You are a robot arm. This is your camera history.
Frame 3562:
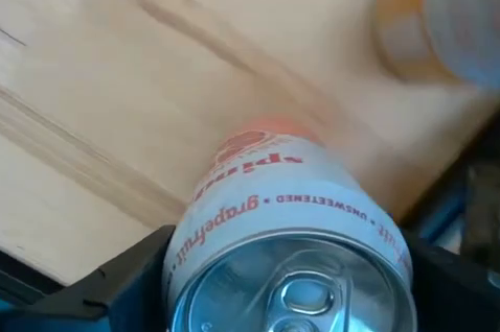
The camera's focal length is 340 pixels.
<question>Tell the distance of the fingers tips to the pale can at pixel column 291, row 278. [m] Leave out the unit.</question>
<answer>0.031</answer>
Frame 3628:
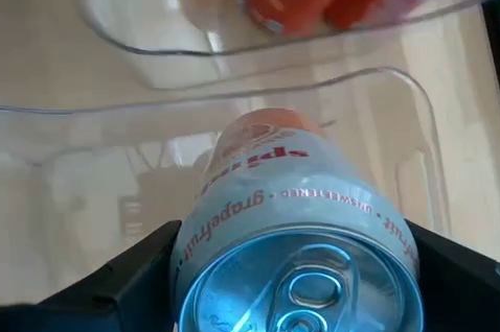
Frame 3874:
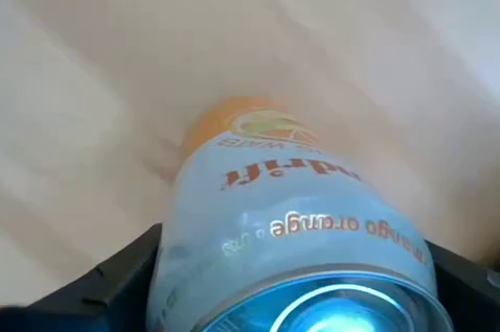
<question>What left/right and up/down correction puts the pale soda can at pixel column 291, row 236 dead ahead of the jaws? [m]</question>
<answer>0.005 to the left, then 0.025 up</answer>
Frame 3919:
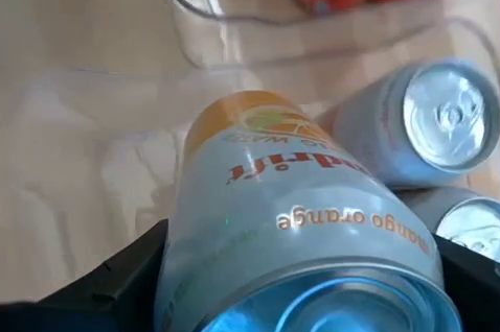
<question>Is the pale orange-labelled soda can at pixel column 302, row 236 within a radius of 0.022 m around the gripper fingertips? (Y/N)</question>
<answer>N.</answer>
